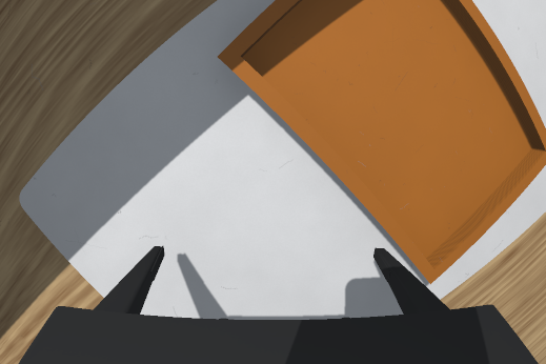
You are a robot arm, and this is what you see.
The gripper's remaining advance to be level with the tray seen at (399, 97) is 18 mm.
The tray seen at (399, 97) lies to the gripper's right.
